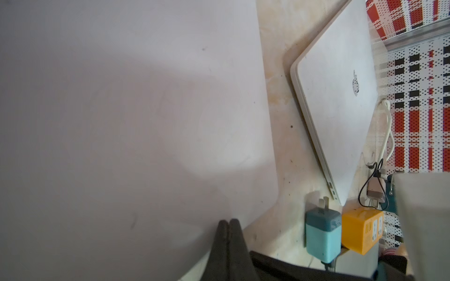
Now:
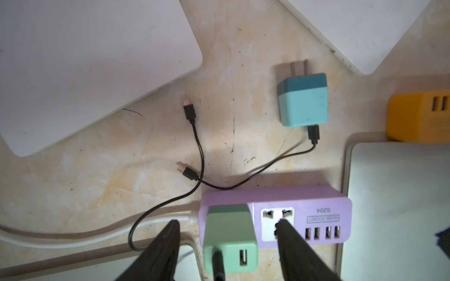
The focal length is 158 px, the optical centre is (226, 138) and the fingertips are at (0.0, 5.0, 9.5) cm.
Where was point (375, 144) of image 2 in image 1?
[343, 256]
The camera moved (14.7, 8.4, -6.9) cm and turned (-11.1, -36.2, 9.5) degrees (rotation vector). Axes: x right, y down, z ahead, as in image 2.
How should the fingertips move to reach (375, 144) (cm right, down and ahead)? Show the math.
Same point in image 1: (343, 256)
Lens distortion: small
Without the rotation = (343, 256) rotated by (11.1, 36.2, -9.5) degrees = (696, 290)
Shift in x = 696 - 375 = 321 px
Pixels from centre = 696 - 226 = 470 px
Depth = (focal length · move right - pixels from centre · move ahead) / shift = (158 · 14.7 - 470 · (-6.9)) / 321 = (2322.6 - (-3243)) / 321 = 5565.6 / 321 = 17.3 cm
Right of the camera = (x - centre x) · depth / focal length = (375 - 226) · 17.3 / 158 = 16.3 cm
Down from the camera = (y - centre y) · depth / focal length = (144 - 138) · 17.3 / 158 = 0.7 cm
From the fingertips = (right, down, depth) - fingertips = (16.3, 0.7, 17.3) - (0.0, 5.0, 9.5) = (16.3, -4.3, 7.8) cm
Between the fingers? no
